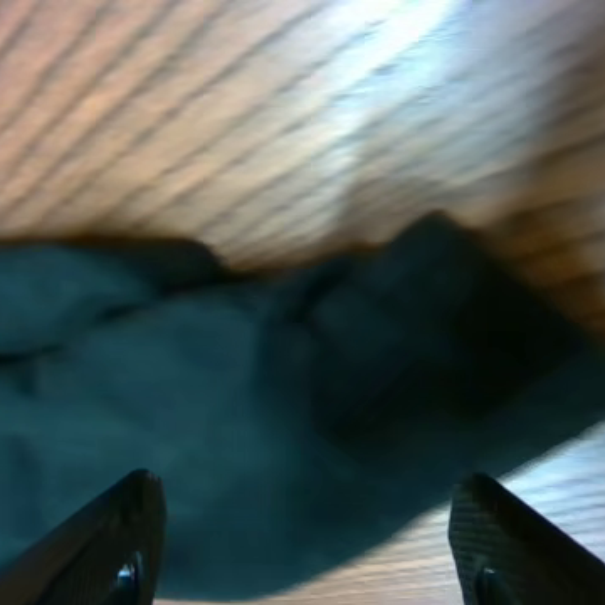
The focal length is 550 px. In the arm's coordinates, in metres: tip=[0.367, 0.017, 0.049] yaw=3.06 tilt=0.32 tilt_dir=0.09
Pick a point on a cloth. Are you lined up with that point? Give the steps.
Cloth: at (110, 387)
Spot straight below the gripper: (370, 349)
Gap right in the picture: about -0.080 m
Gap up in the picture: about -0.028 m
Picture right, in the arm's axes = (cos(yaw), sin(yaw)) = (cos(3.06), sin(3.06)) = (-0.997, 0.082)
Picture up, in the arm's axes = (-sin(yaw), cos(yaw)) = (-0.082, -0.997)
Move = gap right * picture right + gap up * picture up = -0.080 * (-0.997, 0.082) + (-0.028) * (-0.082, -0.997) = (0.082, 0.021) m
New position = tip + move = (0.367, 0.017) + (0.082, 0.021) = (0.449, 0.038) m
Length of the move = sqrt(0.082^2 + 0.021^2) = 0.085 m
Lined up (within 0.02 m)? 0.085 >= 0.02, so no
